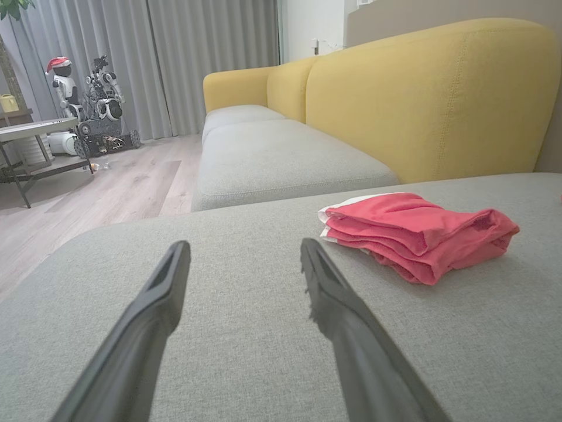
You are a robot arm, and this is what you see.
Q: I'm trying to figure out if the spot at pixel (109, 99) or the spot at pixel (542, 232) is closer to the camera. Which? Tell me briefly.
A: The spot at pixel (542, 232) is closer.
Q: From the camera, how far is the spot at pixel (489, 369)? Tell me briefly.
A: Somewhere near 237 mm.
Q: the spot at pixel (278, 63) vs the spot at pixel (284, 98), which is further away
Tell me briefly.
A: the spot at pixel (278, 63)
